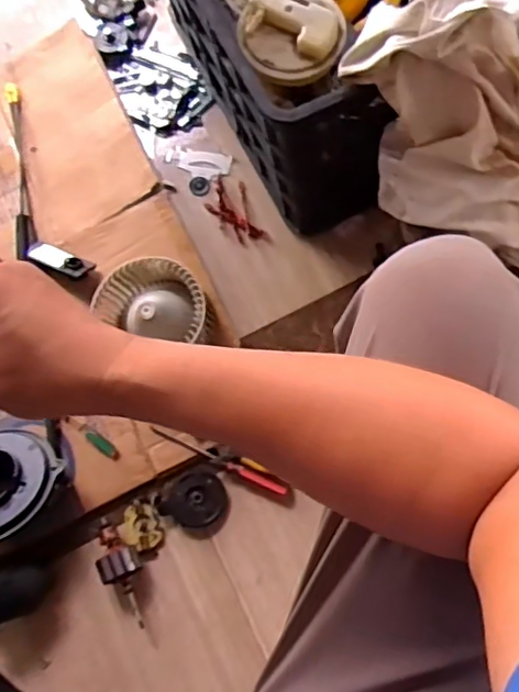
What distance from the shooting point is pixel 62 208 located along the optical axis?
0.965 metres

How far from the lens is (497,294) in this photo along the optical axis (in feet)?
1.190

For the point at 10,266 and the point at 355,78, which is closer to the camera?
the point at 10,266

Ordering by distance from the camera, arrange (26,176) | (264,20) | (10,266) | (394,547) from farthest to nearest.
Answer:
(26,176) > (264,20) > (394,547) > (10,266)

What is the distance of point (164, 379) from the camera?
33.2 centimetres

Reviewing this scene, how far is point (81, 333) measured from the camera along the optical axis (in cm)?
33.5

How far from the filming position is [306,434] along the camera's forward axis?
12.47 inches

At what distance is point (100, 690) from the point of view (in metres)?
0.763

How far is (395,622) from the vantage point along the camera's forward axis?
39.0cm

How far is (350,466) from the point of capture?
312mm

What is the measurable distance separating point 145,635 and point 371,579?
1.520ft

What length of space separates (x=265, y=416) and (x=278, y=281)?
587mm

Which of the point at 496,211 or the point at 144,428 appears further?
the point at 144,428

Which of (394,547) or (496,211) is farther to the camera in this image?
(496,211)

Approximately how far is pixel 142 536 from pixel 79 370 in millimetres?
525

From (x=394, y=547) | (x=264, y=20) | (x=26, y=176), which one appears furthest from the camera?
(x=26, y=176)

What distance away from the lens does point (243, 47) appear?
729 millimetres

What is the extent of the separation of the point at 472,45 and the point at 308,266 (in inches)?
14.13

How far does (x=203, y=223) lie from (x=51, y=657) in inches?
23.17

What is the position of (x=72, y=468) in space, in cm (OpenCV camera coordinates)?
(-22.9, 15.3, 82.3)

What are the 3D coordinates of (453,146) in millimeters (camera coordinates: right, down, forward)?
(209, -214, 658)

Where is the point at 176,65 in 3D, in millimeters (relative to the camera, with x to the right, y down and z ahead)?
(-130, -456, 1048)

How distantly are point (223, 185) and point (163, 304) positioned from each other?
0.784ft
